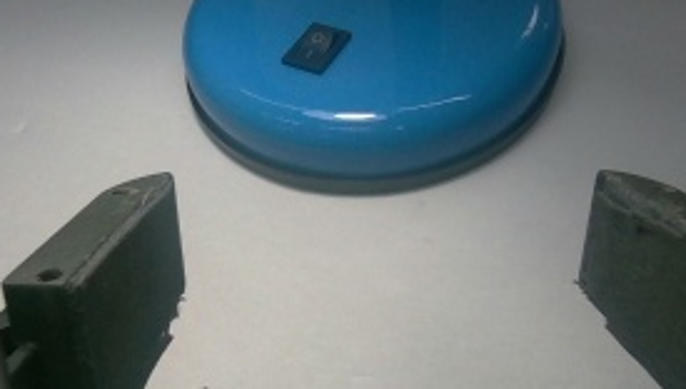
The spot at pixel x=677, y=270 is at a depth of 0.077 m.
In camera coordinates, the small black rocker switch at x=315, y=48 has a depth of 0.181 m.
Comparing the spot at pixel x=500, y=48 and the spot at pixel x=477, y=360, the more distant object is the spot at pixel x=500, y=48.
The distance of the small black rocker switch at x=315, y=48 from the spot at pixel x=677, y=270 is about 0.132 m.
